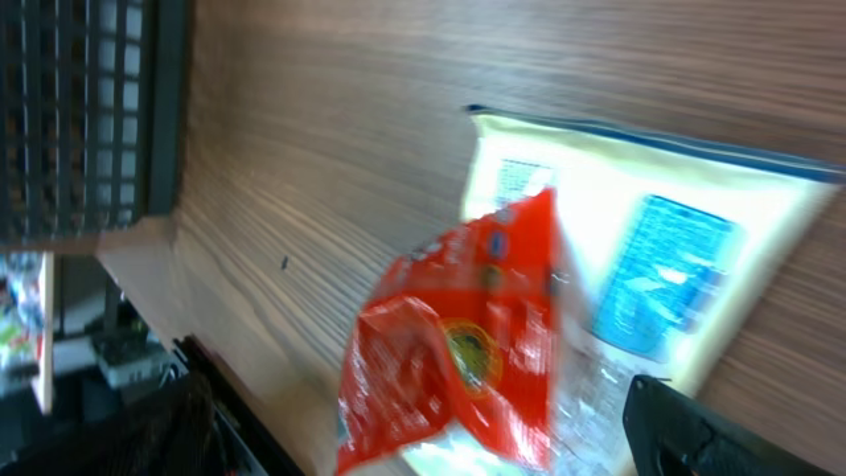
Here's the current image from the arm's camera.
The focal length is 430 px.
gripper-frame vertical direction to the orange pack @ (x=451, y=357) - down
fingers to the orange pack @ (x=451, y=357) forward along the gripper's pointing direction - 66 mm
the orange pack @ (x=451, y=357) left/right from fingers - 13 mm right
